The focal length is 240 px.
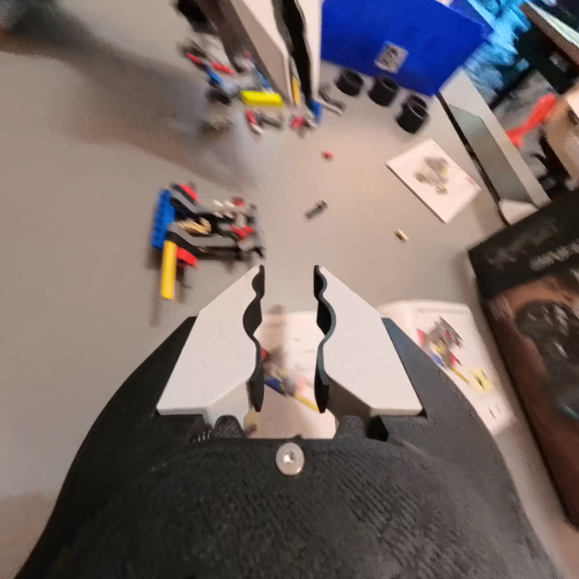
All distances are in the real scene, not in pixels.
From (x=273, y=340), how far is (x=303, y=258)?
76 mm

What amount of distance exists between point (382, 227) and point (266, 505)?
0.858 feet

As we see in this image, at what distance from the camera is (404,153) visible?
340 millimetres

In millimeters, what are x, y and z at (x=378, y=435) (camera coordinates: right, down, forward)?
(23, 38, 63)

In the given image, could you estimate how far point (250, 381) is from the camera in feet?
0.230

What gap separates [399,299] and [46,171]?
0.956 feet

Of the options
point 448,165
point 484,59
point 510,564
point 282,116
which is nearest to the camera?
point 510,564

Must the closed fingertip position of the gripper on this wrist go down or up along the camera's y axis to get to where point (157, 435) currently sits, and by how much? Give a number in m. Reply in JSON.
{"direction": "down", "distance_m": 0.049}

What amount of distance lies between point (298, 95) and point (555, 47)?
6.916 feet

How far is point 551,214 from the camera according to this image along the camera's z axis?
0.215 metres

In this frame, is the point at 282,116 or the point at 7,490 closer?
the point at 7,490

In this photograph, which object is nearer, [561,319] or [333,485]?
[333,485]

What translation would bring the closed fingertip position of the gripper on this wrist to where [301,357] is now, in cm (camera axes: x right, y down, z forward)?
(0.9, 6.2, 1.9)

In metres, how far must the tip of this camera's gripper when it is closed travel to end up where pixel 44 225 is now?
0.157

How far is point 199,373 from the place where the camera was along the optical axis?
0.071 meters

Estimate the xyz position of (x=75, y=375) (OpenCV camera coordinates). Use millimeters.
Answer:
(-114, 46, 129)

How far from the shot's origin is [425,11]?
33.6cm

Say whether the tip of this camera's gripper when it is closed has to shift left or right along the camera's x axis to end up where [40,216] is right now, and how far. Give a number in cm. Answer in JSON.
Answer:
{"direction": "left", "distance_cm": 15.9}

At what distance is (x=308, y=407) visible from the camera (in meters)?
0.160

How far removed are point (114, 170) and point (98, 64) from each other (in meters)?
0.129

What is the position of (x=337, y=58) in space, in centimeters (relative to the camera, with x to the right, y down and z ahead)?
(7.4, -36.0, 37.9)

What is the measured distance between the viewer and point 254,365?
74mm

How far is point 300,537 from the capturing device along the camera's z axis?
0.132ft

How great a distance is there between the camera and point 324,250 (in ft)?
0.726

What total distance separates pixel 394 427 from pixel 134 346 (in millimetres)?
144

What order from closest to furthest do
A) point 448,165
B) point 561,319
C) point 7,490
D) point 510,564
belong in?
point 510,564, point 7,490, point 561,319, point 448,165

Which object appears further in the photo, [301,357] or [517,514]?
[301,357]
